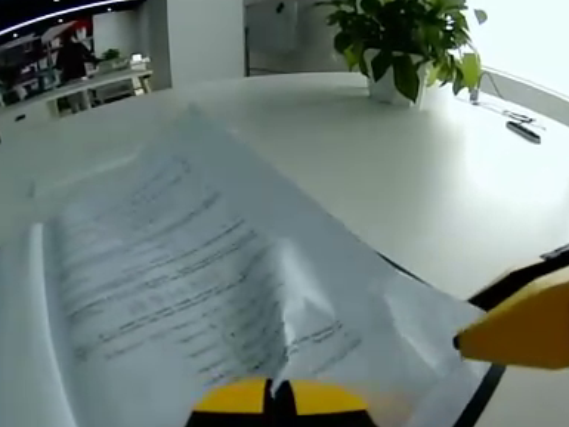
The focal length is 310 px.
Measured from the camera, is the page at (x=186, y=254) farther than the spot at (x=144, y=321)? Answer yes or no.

yes

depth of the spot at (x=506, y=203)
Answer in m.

Somewhere near 0.275 metres.

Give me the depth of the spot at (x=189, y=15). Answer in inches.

About 86.5 inches.

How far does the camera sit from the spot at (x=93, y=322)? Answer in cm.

About 13.4 centimetres from the camera.

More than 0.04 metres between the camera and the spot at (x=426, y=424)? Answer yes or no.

yes

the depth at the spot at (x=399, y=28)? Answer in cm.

53.0 centimetres or so.

